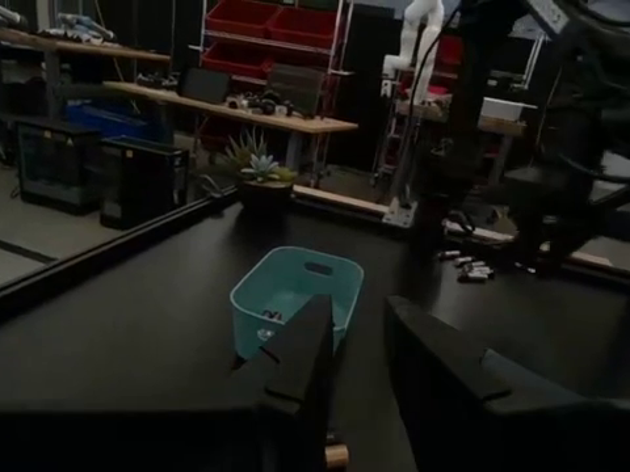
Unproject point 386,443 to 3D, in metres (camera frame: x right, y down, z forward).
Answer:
(0.055, 0.159, 0.321)

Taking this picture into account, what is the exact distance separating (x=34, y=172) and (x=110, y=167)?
0.600m

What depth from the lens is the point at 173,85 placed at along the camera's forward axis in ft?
10.930

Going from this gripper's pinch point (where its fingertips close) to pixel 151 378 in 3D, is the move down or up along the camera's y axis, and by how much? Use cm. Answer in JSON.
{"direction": "down", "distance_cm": 9.7}

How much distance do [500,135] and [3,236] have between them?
309.5 cm

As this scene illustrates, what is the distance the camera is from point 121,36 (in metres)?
3.838

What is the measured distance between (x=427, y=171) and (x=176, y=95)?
2.829 meters

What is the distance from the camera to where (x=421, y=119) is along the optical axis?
266.8cm

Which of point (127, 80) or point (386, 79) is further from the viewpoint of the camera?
point (127, 80)

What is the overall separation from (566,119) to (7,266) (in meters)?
2.351

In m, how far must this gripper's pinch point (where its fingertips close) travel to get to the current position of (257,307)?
0.346

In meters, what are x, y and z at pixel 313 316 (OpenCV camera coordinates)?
(0.000, 0.017, 0.090)

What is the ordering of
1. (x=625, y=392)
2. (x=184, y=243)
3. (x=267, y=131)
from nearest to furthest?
(x=625, y=392) < (x=184, y=243) < (x=267, y=131)

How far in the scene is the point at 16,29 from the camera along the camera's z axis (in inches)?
130.05

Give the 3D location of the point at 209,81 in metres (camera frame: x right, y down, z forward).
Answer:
(-0.748, -1.090, 3.011)

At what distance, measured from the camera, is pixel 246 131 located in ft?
10.833

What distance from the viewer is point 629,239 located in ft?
1.356

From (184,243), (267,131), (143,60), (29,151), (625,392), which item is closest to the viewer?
(625,392)

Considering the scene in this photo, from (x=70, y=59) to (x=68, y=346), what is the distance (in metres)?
3.956

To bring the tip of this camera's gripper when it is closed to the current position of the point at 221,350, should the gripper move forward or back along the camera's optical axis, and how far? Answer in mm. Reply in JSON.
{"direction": "forward", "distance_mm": 287}

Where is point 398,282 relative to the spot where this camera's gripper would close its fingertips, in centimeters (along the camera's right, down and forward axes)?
(10.4, 4.5, 47.7)

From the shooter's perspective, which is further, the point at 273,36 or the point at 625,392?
the point at 273,36

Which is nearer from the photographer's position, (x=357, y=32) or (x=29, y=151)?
(x=29, y=151)

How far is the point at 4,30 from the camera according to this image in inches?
122.17

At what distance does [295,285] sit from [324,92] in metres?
3.166

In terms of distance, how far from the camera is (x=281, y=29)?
3.460 metres

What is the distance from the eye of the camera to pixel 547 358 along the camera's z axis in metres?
0.467
